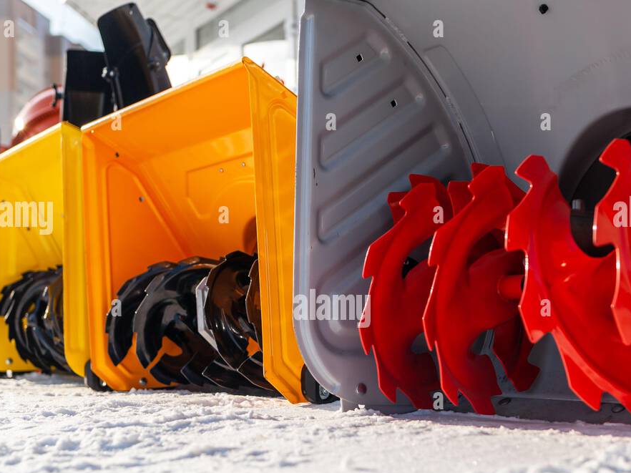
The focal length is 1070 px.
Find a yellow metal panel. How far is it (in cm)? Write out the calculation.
Location: (275, 228)
Edge pixels: (261, 69), (284, 396)
Size in the image = sqrt((284 - 261)^2 + (396 - 69)^2) = 328 px
Actual size: about 49.0 cm
Depth = focal length * actual size / size in the image = 1070 * 49.0 / 328 = 159.8 cm
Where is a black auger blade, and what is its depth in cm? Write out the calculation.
Location: (235, 316)
Edge pixels: (223, 259), (249, 381)
Size in the image = sqrt((249 - 223)^2 + (381 - 259)^2) = 125 px
Actual size: about 20.5 cm
Depth = focal length * actual size / size in the image = 1070 * 20.5 / 125 = 175.5 cm
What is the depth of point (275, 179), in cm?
160.0
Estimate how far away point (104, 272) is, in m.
1.917
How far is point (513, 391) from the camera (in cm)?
153.6
